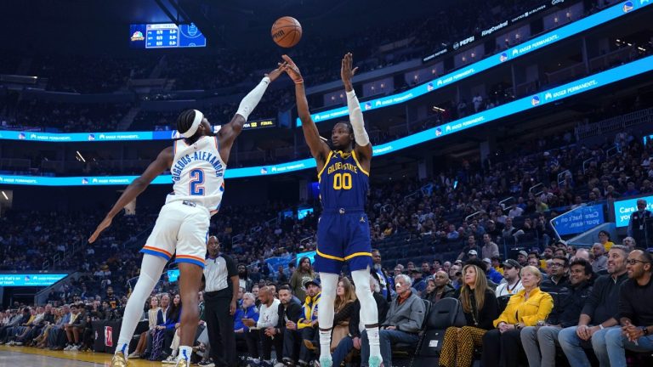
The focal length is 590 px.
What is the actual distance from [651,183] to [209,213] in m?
13.5

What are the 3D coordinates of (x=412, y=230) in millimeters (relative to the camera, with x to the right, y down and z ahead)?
(3138, 1716, 21500)

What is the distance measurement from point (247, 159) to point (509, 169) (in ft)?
60.7

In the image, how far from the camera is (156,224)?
4371mm

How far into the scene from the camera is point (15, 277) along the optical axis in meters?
30.4

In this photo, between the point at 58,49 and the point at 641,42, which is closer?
the point at 641,42

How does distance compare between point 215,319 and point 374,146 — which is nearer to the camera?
point 215,319

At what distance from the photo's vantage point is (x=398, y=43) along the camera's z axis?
3559 cm

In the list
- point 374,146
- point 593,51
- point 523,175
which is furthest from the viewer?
point 374,146

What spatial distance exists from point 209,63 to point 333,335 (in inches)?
1476

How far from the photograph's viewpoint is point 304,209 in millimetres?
34469

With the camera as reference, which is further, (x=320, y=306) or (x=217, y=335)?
(x=217, y=335)

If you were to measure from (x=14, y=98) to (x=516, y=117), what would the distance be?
102 ft

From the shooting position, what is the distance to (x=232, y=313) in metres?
6.82

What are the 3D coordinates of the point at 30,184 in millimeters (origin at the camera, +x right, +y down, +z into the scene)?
(-17729, 76, 35375)

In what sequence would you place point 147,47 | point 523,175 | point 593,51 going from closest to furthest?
point 523,175
point 593,51
point 147,47

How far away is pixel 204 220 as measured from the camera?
440 cm

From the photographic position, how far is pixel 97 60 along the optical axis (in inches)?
1687

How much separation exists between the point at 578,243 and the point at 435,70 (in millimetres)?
19686

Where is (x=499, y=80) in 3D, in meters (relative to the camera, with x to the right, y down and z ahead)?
(8.84, -5.28, 30.20)

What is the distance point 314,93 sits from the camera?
117 ft

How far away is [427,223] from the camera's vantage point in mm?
20812

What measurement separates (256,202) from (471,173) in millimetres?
16651
